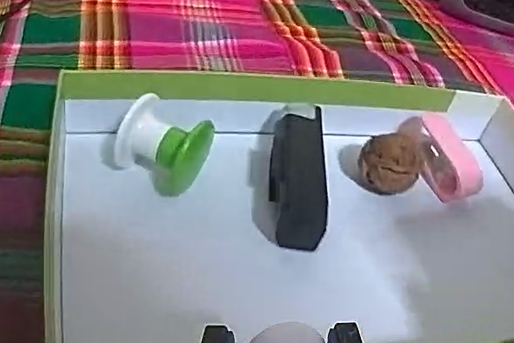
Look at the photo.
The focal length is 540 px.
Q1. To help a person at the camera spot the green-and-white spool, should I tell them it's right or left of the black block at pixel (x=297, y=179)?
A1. left

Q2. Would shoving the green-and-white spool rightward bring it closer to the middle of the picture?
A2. yes

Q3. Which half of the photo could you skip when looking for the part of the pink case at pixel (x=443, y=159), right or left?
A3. left

